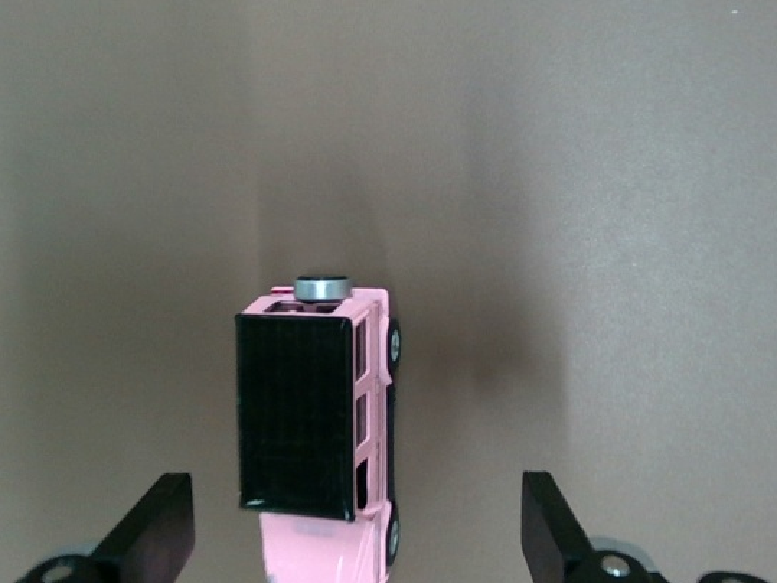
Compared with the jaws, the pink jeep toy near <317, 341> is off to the left.
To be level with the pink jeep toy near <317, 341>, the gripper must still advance 23 millimetres.
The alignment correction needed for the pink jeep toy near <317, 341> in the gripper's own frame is 15 millimetres left and 38 millimetres up.
